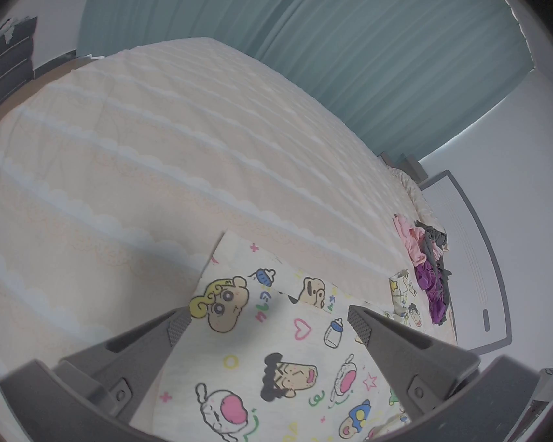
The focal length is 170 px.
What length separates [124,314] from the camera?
0.078m

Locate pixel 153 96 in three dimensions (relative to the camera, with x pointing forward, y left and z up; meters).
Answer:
(0.184, 0.183, 0.193)

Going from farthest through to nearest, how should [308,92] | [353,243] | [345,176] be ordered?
1. [308,92]
2. [345,176]
3. [353,243]

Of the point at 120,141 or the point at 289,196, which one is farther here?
the point at 289,196

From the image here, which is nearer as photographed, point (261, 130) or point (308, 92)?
point (261, 130)

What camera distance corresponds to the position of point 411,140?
130.4cm

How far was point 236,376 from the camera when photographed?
96mm

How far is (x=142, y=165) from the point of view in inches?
5.28

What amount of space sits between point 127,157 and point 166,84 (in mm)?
200

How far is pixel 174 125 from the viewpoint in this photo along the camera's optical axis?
0.591 feet

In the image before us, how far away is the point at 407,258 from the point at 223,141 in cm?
59.4

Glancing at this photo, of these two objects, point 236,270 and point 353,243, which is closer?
point 236,270

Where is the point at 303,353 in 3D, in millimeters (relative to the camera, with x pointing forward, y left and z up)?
(133, -27, -126)

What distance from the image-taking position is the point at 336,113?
3.869 ft

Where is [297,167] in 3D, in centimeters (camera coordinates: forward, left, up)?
(29.2, -3.8, 9.4)

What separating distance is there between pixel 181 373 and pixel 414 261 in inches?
26.25

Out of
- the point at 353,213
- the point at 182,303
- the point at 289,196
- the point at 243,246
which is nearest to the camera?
the point at 182,303

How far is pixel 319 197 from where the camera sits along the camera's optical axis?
28.5cm

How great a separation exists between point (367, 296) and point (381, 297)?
0.055 metres

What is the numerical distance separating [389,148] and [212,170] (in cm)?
183.7

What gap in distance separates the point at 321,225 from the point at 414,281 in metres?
0.439

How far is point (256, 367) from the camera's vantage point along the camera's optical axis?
107 mm

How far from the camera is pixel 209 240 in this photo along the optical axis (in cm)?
14.1
